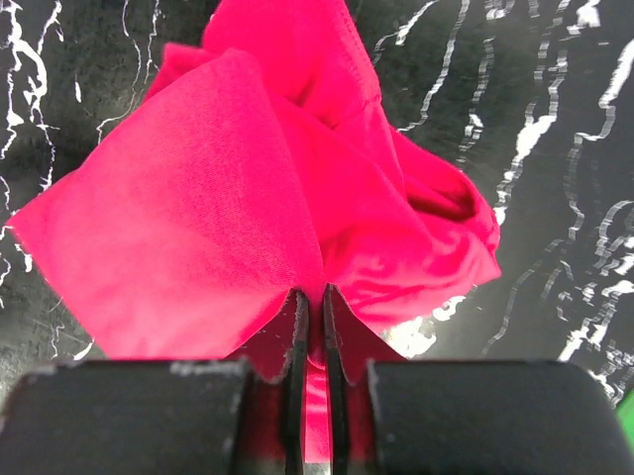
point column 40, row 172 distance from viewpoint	223 mm.
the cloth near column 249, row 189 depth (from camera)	146 mm.
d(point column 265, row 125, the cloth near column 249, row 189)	27 mm.
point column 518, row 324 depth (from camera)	278 mm.
